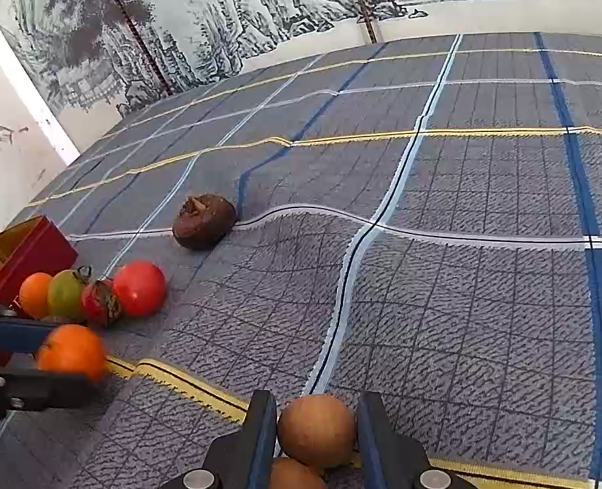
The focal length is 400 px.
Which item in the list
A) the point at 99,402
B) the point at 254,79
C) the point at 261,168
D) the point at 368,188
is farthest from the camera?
the point at 254,79

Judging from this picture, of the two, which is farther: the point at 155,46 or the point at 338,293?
the point at 155,46

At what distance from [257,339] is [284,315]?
0.016 metres

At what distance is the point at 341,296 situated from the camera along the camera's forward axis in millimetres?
166

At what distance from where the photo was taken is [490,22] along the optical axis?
0.521 m

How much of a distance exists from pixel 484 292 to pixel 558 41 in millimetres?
418

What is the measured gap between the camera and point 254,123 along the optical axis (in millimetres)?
405

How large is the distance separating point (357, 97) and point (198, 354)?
0.293 meters

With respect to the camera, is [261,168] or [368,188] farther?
[261,168]

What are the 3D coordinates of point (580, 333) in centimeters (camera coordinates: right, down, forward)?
(10.0, 2.8, 11.5)

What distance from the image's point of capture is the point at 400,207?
0.685 feet

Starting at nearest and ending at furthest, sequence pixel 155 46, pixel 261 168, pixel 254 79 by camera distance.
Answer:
pixel 261 168
pixel 254 79
pixel 155 46

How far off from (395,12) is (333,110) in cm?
39.4

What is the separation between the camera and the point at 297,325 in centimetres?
16.7

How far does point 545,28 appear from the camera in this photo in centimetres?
47.6

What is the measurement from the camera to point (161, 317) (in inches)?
8.31

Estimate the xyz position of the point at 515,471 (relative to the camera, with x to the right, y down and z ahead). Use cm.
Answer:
(6.1, 6.3, 8.9)

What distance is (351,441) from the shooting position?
0.352 ft

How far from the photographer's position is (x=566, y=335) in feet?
0.386

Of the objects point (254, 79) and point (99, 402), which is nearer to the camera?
point (99, 402)

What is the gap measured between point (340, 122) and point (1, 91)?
1.255 meters

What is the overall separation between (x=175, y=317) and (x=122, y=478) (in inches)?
3.36

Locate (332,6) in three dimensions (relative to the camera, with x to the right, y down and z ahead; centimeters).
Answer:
(5.2, -43.5, 63.3)
